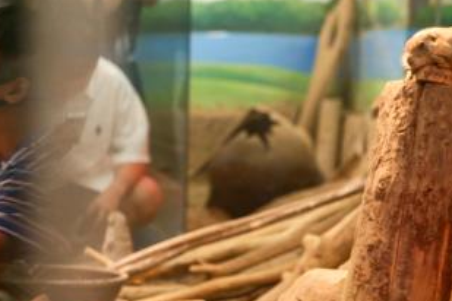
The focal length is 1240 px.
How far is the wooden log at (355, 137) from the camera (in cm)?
649.2
